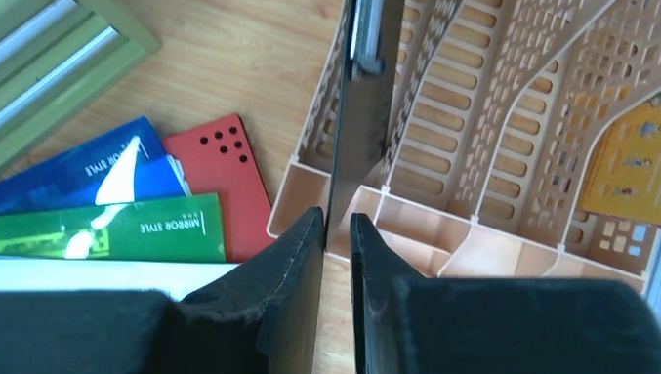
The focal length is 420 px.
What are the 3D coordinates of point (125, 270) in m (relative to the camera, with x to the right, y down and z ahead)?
(-0.188, 0.076, 0.397)

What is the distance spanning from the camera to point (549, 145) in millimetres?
424

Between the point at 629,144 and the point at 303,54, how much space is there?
32.0cm

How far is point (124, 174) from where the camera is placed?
0.404 metres

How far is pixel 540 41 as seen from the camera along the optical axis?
334 millimetres

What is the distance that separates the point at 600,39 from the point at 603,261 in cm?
22.0

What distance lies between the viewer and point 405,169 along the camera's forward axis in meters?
0.435

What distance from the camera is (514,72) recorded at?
0.370 metres

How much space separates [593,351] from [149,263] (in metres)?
0.416

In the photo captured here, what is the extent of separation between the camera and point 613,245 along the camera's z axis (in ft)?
1.311

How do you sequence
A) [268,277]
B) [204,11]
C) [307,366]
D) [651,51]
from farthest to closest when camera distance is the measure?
1. [204,11]
2. [651,51]
3. [307,366]
4. [268,277]

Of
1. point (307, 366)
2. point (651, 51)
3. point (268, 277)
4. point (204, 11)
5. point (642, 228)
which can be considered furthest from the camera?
point (204, 11)

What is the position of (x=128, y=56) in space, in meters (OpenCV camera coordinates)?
(-0.201, -0.131, 0.420)

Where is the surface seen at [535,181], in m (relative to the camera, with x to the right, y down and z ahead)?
(0.216, -0.006, 0.429)

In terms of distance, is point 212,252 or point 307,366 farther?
point 212,252

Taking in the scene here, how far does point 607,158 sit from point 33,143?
1.801 ft

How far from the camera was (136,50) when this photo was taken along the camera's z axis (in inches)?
16.54

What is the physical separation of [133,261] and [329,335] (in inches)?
8.01

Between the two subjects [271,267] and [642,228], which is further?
[642,228]

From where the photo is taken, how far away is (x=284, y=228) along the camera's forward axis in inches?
14.90

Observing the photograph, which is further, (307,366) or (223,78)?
(223,78)

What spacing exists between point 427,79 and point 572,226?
0.222 m

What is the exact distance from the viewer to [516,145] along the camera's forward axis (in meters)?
0.437
